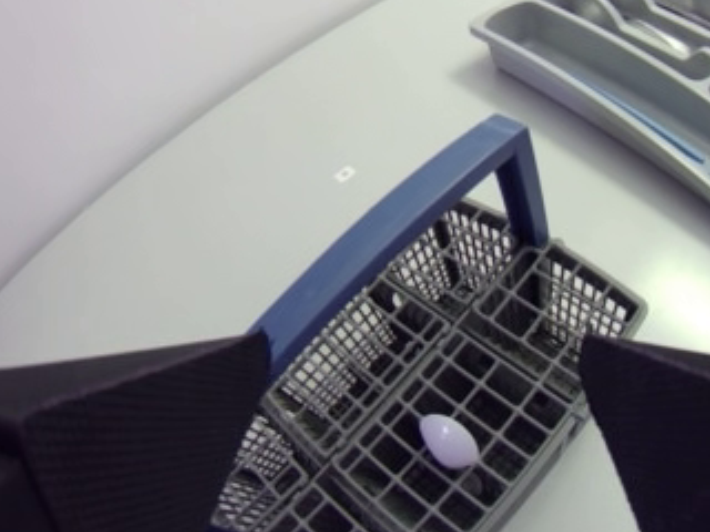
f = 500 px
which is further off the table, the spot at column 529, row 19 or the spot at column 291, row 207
the spot at column 529, row 19
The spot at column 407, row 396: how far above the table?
117 millimetres
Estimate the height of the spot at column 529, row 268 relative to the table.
116 millimetres
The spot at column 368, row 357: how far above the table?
118 millimetres
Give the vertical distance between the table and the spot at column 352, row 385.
116 millimetres
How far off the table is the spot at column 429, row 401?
114 millimetres
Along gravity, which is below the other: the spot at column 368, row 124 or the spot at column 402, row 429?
the spot at column 368, row 124
